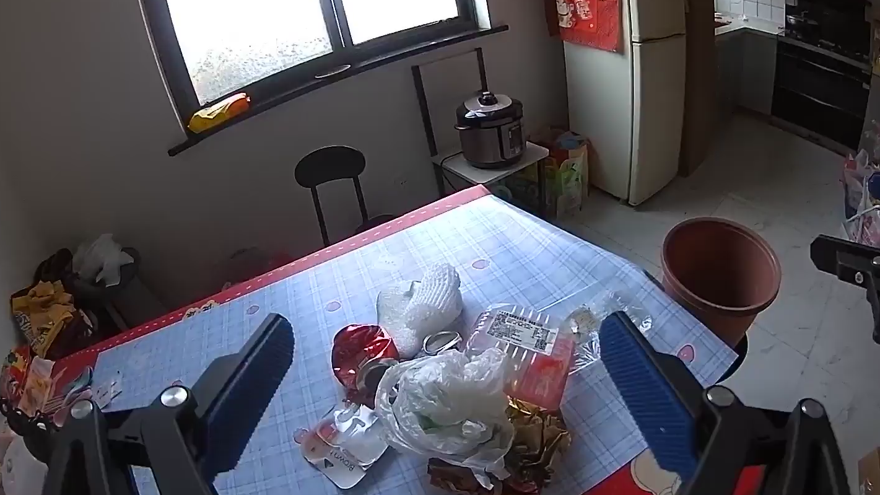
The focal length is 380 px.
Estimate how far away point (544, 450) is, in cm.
32.8
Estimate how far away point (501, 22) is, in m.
1.691
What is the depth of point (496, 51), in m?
1.741
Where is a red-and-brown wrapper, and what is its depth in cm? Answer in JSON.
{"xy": [541, 438], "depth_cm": 33.7}
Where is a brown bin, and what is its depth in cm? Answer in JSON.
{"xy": [720, 271], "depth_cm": 67.6}
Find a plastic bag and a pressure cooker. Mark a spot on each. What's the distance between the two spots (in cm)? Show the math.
Plastic bag: pixel (441, 405), depth ≈ 34.2 cm
Pressure cooker: pixel (490, 120), depth ≈ 142.0 cm
Offset across the image ≈ 56.3 cm
Depth offset = 142.0 − 34.2 = 107.8 cm
Distance = √(offset across the image² + depth offset²) = √(56.3² + 107.8²) = 121.6 cm
